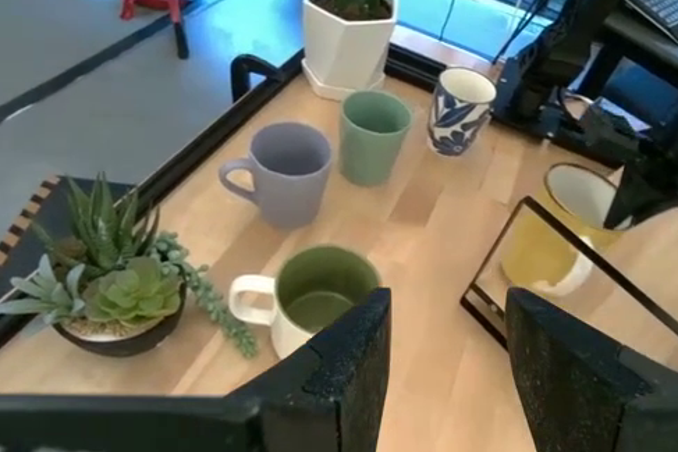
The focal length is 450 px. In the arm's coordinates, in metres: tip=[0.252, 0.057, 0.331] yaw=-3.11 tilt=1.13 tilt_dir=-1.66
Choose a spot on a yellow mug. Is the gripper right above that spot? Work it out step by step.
Yellow mug: pixel (545, 267)
Going straight down, the gripper lands: below the picture
Offset right in the picture: about 0.177 m
Offset up in the picture: about 0.205 m
Picture right, in the arm's axes = (cos(yaw), sin(yaw)) = (cos(-3.11), sin(-3.11)) = (-1.000, -0.032)
Picture up, in the arm's axes = (-sin(yaw), cos(yaw)) = (0.032, -1.000)
Move = offset right * picture right + offset up * picture up = 0.177 * (-1.000, -0.032) + 0.205 * (0.032, -1.000) = (-0.170, -0.211) m
New position = tip + move = (0.252, 0.057) + (-0.170, -0.211) = (0.082, -0.154) m
Length of the move = sqrt((-0.170)^2 + (-0.211)^2) = 0.271 m
Lined up (within 0.02 m)? 0.271 >= 0.02, so no
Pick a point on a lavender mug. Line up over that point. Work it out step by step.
Lavender mug: pixel (287, 160)
Going straight down, the gripper lands: below the picture
Offset right in the picture: about -0.087 m
Offset up in the picture: about 0.352 m
Picture right, in the arm's axes = (cos(yaw), sin(yaw)) = (cos(-3.11), sin(-3.11)) = (-1.000, -0.032)
Picture up, in the arm's axes = (-sin(yaw), cos(yaw)) = (0.032, -1.000)
Move = offset right * picture right + offset up * picture up = -0.087 * (-1.000, -0.032) + 0.352 * (0.032, -1.000) = (0.098, -0.349) m
New position = tip + move = (0.252, 0.057) + (0.098, -0.349) = (0.350, -0.292) m
Length of the move = sqrt(0.098^2 + (-0.349)^2) = 0.362 m
Already lined up (within 0.02 m)? 0.362 >= 0.02, so no
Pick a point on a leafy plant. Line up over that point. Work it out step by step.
Leafy plant: pixel (132, 296)
Going straight down, the gripper lands: below the picture
Offset right in the picture: about -0.174 m
Offset up in the picture: about 0.145 m
Picture right, in the arm's axes = (cos(yaw), sin(yaw)) = (cos(-3.11), sin(-3.11)) = (-1.000, -0.032)
Picture up, in the arm's axes = (-sin(yaw), cos(yaw)) = (0.032, -1.000)
Move = offset right * picture right + offset up * picture up = -0.174 * (-1.000, -0.032) + 0.145 * (0.032, -1.000) = (0.179, -0.139) m
New position = tip + move = (0.252, 0.057) + (0.179, -0.139) = (0.431, -0.082) m
Length of the move = sqrt(0.179^2 + (-0.139)^2) = 0.227 m
Already lined up (within 0.02 m)? 0.227 >= 0.02, so no
